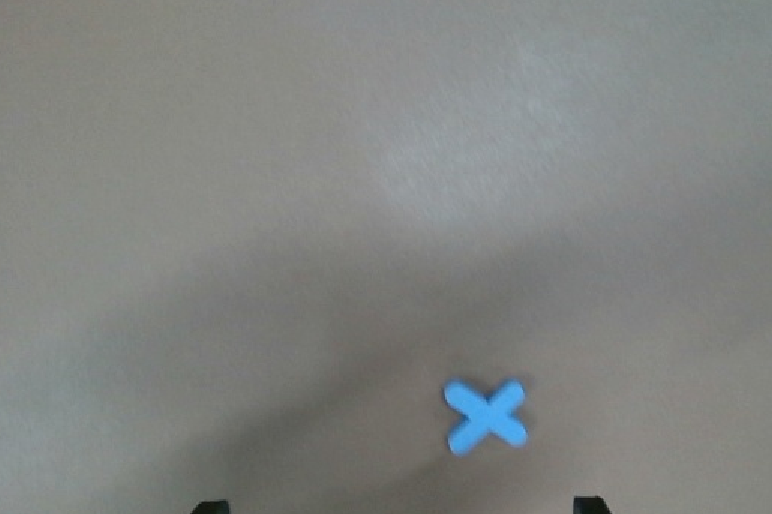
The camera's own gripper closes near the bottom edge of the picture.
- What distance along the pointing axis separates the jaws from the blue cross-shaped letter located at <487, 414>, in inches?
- Estimated 2.7 in.
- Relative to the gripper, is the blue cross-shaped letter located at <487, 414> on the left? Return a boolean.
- False
